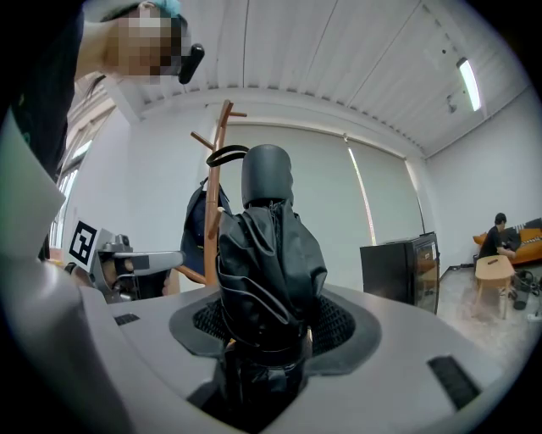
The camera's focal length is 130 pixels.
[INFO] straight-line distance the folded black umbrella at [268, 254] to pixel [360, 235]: 1.59 m
